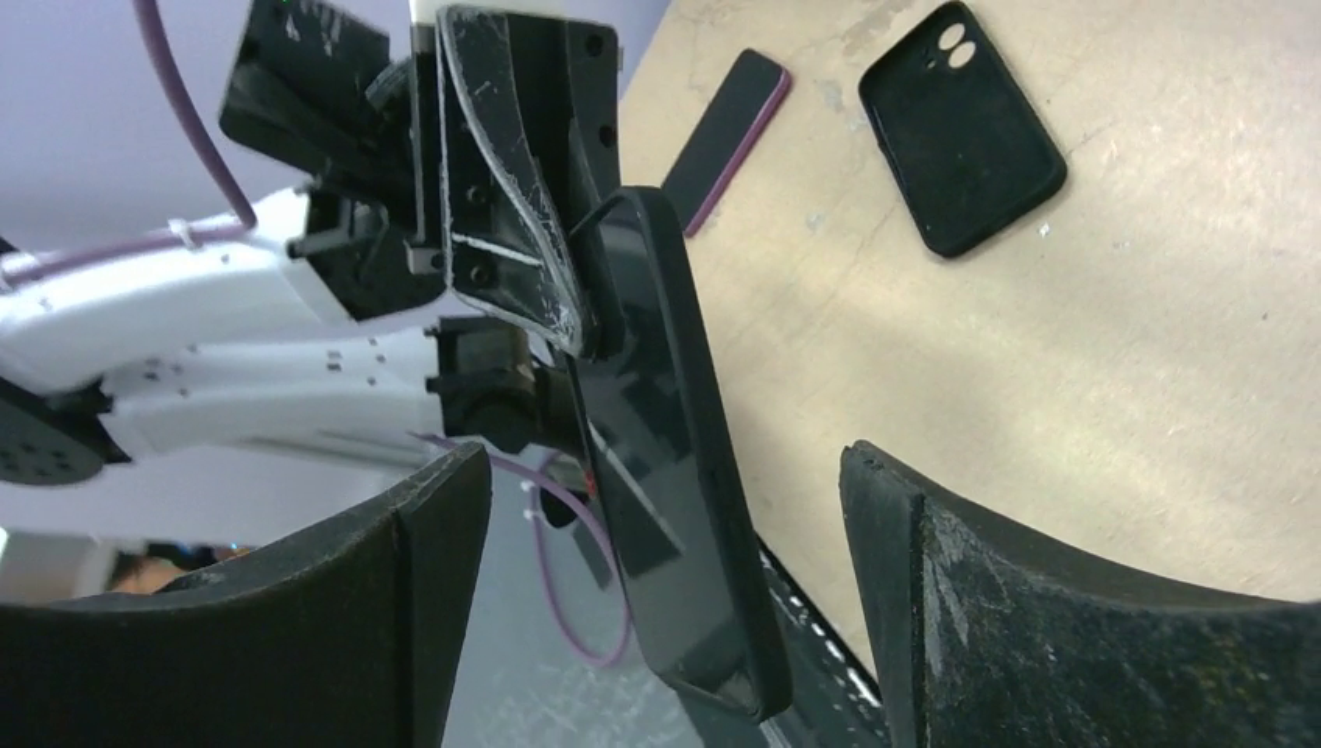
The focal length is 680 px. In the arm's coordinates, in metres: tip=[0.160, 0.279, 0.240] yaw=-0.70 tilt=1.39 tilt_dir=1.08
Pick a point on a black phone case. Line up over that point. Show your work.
Black phone case: at (969, 151)
Spot straight below the gripper: (1069, 556)
Error right in the picture ≈ -0.001 m
Error up in the picture ≈ 0.216 m
Picture right, in the arm's axes = (cos(yaw), sin(yaw)) = (cos(-0.70), sin(-0.70)) = (0.765, -0.644)
Picture up, in the arm's axes = (-sin(yaw), cos(yaw)) = (0.644, 0.765)
Move = error right * picture right + error up * picture up = -0.001 * (0.765, -0.644) + 0.216 * (0.644, 0.765) = (0.138, 0.166) m
Goal = tip + move = (0.160, 0.279) + (0.138, 0.166) = (0.298, 0.445) m
Distance to move = sqrt(0.138^2 + 0.166^2) = 0.216 m
Lined up to begin with (within 0.02 m)? 0.216 >= 0.02, so no
